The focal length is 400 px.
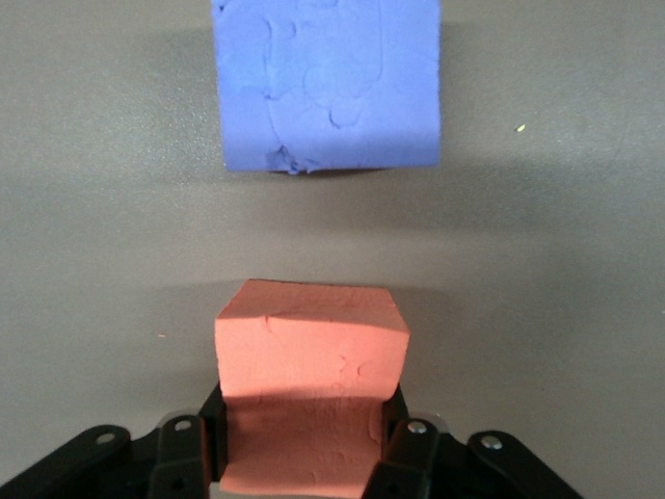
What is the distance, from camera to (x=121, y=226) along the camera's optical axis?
175 mm

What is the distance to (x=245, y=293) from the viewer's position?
15.5 centimetres

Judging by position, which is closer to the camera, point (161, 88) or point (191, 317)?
point (161, 88)

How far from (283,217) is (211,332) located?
63 millimetres

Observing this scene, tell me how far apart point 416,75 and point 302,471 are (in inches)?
5.06

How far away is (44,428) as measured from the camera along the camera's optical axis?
0.196 m

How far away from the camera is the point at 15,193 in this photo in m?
0.172

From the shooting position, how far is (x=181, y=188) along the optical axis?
0.566ft

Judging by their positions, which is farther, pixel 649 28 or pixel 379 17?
pixel 649 28

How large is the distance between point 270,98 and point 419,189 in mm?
83

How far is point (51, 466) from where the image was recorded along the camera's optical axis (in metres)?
0.095

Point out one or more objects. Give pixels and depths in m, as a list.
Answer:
- purple cube (327,84): 0.113 m
- orange block (310,355): 0.125 m

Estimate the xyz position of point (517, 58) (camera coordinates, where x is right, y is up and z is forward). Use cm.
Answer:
(7.4, 8.0, 16.3)

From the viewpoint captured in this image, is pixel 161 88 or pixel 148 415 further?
pixel 148 415

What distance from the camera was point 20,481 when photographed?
90mm

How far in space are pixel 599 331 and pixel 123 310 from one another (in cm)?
22.2

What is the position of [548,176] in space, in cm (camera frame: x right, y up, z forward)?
(9.2, 3.4, 17.3)

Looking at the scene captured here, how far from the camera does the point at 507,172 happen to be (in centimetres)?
17.2
